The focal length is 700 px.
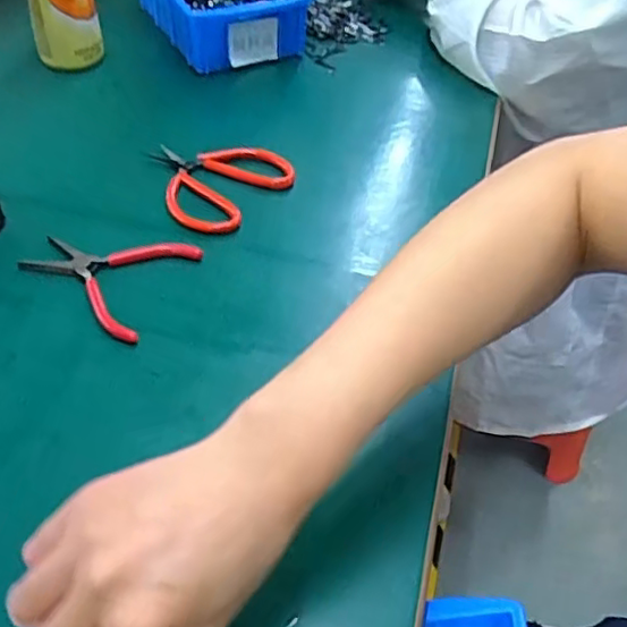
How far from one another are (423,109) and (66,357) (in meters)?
0.443

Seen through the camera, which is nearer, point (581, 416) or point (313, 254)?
point (313, 254)

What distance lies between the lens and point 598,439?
50.45 inches

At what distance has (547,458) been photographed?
128.8cm

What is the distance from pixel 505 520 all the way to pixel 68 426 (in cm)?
102.2

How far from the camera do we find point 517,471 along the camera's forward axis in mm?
1291

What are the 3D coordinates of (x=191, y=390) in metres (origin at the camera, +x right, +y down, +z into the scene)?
(-0.077, 0.049, 0.441)

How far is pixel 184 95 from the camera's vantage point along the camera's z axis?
2.351ft

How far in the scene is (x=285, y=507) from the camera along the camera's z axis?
296 mm

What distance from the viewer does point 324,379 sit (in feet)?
1.075

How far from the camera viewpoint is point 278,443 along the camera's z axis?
30.7 centimetres

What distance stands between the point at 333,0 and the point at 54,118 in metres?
0.393

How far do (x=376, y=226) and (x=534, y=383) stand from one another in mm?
530

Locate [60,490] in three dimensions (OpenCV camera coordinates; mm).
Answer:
(-143, 100, 392)

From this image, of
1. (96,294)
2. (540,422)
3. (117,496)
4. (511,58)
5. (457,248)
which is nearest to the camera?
(117,496)

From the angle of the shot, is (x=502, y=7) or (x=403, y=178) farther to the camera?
(x=502, y=7)

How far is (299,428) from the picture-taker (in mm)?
314

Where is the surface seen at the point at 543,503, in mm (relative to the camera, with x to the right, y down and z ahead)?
(426, 352, 1272)

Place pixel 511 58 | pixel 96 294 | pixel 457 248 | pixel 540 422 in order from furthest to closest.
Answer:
1. pixel 540 422
2. pixel 511 58
3. pixel 96 294
4. pixel 457 248

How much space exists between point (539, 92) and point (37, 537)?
620 mm

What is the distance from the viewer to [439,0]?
795mm

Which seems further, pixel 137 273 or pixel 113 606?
pixel 137 273

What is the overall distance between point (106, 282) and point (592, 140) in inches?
12.75
